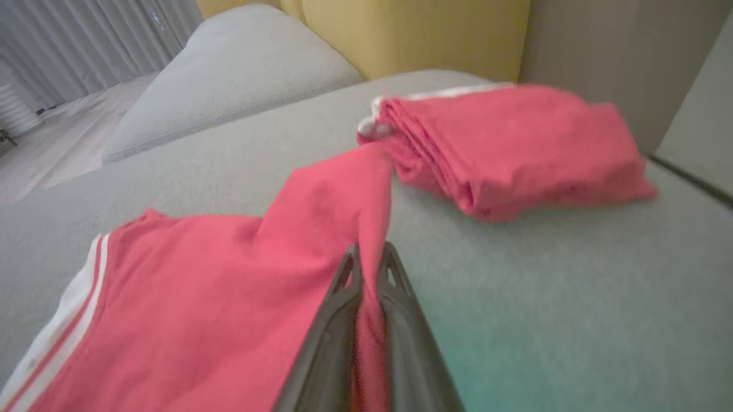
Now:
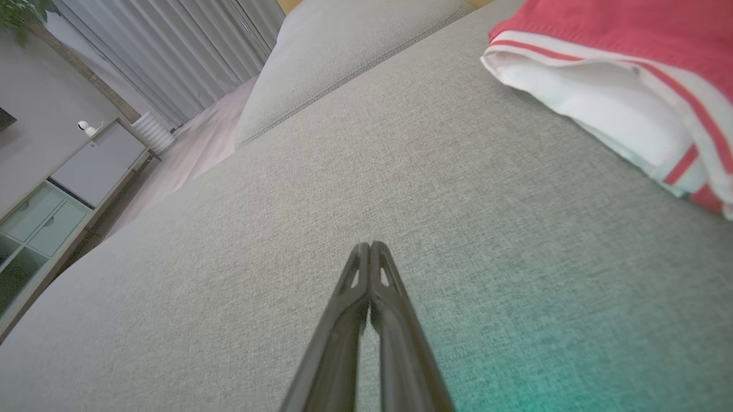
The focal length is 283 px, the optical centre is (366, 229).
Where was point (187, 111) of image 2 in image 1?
[65, 92]
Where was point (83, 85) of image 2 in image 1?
out of view
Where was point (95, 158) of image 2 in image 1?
out of view
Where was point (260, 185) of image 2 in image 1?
[97, 221]
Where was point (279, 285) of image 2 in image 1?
hidden
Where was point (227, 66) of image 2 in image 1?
[126, 53]
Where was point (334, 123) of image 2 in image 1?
[188, 170]
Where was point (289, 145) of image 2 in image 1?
[140, 182]
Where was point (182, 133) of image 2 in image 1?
[53, 117]
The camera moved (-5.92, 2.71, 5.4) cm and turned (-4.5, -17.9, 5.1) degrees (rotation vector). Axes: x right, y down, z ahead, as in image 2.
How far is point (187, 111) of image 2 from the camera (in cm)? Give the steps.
In image 1: (65, 92)
Lens distortion: too large to triangulate
Depth ≈ 340.9 cm
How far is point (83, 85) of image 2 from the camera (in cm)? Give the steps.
In image 1: out of view, so can't triangulate
Depth ≈ 248.3 cm
